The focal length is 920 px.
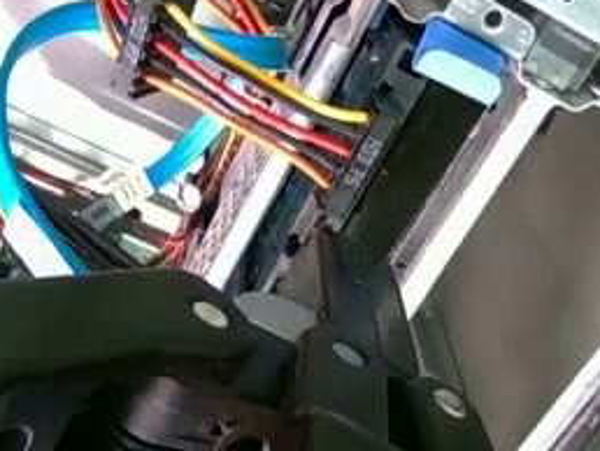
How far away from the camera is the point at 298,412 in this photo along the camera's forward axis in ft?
0.335

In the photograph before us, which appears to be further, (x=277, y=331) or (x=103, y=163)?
(x=103, y=163)

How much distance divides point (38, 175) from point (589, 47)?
0.735 ft

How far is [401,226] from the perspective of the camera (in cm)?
19.8

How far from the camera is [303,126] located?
181mm

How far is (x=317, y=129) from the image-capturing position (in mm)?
183

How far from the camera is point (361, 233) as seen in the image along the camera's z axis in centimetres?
19.8

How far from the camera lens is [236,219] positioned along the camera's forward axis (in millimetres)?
205

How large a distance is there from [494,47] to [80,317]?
0.109 meters

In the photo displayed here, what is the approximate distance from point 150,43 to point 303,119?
0.032 m

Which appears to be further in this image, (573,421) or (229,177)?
(229,177)

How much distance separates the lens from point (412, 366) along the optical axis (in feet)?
0.439

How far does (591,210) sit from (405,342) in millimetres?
145

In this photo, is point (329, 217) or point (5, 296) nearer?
point (5, 296)

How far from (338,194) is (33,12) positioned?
0.189 m

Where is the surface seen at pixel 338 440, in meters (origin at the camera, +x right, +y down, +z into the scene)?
(0.004, 0.023, 0.095)

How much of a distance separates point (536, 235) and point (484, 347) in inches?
1.53

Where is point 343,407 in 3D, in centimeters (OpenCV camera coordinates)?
(0.5, 2.2, 10.8)

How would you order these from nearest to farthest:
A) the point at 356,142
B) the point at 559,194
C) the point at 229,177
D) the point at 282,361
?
the point at 282,361 → the point at 356,142 → the point at 229,177 → the point at 559,194

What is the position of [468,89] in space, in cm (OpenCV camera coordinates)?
(3.1, -2.5, 17.7)

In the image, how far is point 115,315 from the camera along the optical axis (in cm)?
10.2

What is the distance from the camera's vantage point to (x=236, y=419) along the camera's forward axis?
11.2 centimetres

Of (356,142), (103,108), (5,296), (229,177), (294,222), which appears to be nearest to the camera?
(5,296)
